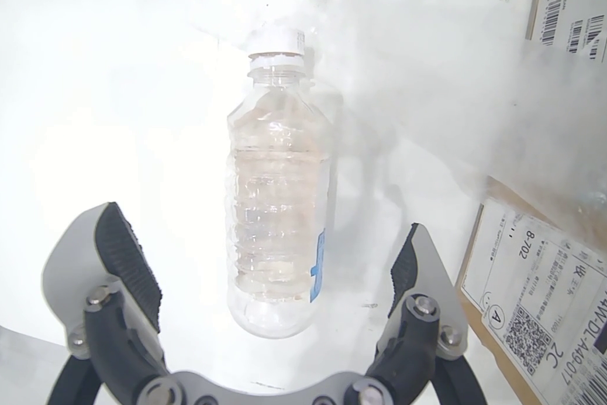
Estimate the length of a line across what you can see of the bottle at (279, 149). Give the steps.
Real size: about 17.4 cm
Edge pixels: (279, 28), (279, 337)
Size in pixels = 337 - 28 = 309 px
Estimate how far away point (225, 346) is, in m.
0.278
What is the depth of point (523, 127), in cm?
16.1
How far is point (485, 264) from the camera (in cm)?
18.2
